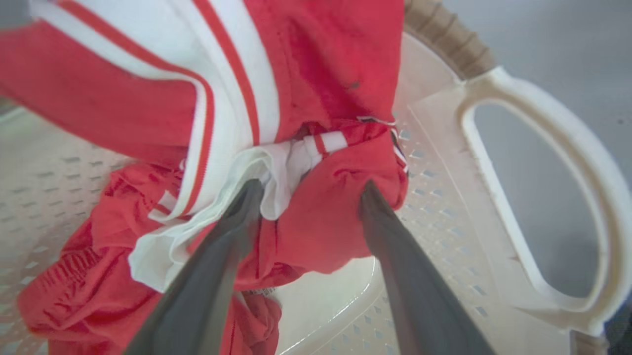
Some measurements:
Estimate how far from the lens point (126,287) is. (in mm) About 136 mm from the camera.
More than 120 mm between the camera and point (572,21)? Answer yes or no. yes
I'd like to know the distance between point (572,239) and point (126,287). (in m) 0.455 m or so.
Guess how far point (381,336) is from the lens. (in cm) Roughly 20.5 cm from the viewpoint.
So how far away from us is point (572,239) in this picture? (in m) That's 0.288 m.
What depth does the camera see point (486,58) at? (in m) Roughly 0.095 m from the viewpoint.
